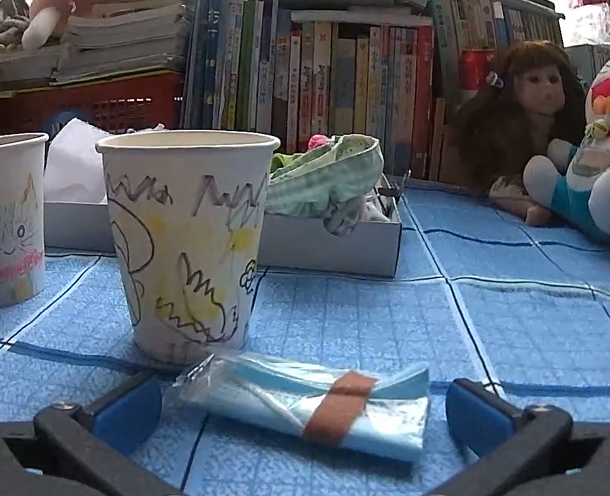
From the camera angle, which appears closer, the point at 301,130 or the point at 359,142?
the point at 359,142

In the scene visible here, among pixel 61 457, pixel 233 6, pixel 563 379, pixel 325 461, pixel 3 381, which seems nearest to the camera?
pixel 61 457

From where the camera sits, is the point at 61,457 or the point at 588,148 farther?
the point at 588,148

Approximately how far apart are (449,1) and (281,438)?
0.678 m

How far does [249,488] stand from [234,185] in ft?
0.338

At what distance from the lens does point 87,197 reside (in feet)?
1.098

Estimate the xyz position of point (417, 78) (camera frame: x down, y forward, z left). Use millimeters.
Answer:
(-248, 612, -163)

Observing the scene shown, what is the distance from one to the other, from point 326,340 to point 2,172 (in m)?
0.187

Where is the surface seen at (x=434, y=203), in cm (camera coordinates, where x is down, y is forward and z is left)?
(-5.1, 49.2, -14.5)

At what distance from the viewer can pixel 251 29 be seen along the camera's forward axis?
0.607 metres

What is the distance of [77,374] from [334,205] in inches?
6.68

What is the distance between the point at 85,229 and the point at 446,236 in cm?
28.2

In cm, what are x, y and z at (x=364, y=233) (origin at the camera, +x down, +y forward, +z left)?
(-0.9, 27.2, -3.6)

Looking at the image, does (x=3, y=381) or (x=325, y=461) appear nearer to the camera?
(x=325, y=461)

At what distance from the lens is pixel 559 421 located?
0.254ft

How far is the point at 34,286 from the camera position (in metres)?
0.230

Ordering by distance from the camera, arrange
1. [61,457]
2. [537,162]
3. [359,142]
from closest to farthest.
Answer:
1. [61,457]
2. [359,142]
3. [537,162]

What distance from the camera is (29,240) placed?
22.2 centimetres

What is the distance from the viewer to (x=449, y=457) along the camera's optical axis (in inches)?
5.22

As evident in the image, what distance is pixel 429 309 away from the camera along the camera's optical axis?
9.32 inches

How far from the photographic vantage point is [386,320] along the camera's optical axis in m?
0.225

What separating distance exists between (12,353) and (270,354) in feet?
0.401

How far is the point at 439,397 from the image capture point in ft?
0.544
